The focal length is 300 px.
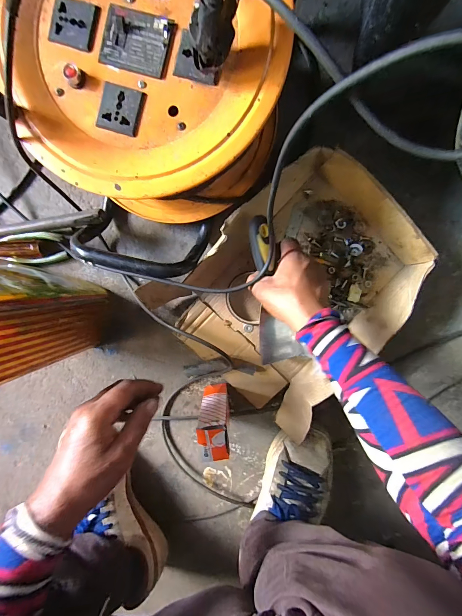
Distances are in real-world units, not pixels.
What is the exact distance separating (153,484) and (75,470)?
31.7 centimetres

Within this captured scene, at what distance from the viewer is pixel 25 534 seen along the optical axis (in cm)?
23.5

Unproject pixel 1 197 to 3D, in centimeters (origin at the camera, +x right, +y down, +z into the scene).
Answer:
(-36.3, -17.5, 47.1)

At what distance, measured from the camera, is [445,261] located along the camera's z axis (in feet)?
1.563

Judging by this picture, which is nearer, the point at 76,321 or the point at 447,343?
the point at 76,321

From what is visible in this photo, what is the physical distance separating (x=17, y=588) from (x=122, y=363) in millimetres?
307

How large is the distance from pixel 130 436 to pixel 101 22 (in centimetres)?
39.7

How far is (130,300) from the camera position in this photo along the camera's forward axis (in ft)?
1.612

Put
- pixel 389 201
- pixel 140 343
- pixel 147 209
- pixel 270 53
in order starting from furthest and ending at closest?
pixel 140 343
pixel 147 209
pixel 389 201
pixel 270 53

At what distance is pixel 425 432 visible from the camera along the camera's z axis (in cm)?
25.2

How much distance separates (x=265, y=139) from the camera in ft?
1.388

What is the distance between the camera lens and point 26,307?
0.305m

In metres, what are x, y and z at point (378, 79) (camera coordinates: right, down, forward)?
(0.203, -0.315, 0.411)

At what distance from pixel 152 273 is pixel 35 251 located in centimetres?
23.1

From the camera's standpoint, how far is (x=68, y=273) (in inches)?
19.31

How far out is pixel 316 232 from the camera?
45.6 cm

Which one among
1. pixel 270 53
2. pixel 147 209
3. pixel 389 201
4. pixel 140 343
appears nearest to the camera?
pixel 270 53

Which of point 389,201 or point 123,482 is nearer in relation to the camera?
point 389,201

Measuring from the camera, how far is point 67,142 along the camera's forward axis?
29.3 centimetres

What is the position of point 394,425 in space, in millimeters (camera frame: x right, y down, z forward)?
(144, 103, 262)

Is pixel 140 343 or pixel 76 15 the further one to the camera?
pixel 140 343

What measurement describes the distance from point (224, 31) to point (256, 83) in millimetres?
47

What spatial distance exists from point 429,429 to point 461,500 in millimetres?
52
